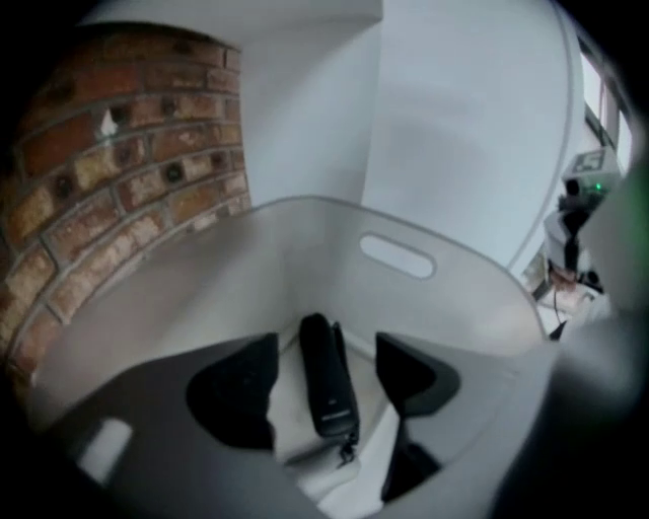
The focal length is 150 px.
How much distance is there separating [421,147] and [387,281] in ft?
0.651

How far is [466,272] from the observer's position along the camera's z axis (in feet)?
0.359

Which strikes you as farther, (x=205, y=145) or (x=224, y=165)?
(x=224, y=165)

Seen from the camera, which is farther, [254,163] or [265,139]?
[254,163]

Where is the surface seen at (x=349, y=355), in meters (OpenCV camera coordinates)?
(0.041, 0.170, 0.243)

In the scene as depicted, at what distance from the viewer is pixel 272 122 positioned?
199 mm

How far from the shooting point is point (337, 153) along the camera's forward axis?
208mm

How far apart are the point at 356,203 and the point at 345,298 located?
158mm

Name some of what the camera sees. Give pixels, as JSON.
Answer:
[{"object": "brick wall", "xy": [113, 181]}, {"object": "box", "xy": [397, 256]}]

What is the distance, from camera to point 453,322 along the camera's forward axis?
13.4cm

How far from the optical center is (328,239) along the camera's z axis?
0.606 ft

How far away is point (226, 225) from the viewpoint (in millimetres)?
118

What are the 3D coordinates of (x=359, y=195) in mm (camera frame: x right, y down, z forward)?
(55, -106, 237)

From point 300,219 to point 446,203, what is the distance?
23.3cm

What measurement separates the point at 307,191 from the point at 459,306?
0.280m

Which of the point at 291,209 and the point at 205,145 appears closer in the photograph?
the point at 291,209

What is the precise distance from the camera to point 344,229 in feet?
0.550

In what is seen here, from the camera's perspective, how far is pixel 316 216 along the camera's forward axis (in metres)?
0.172
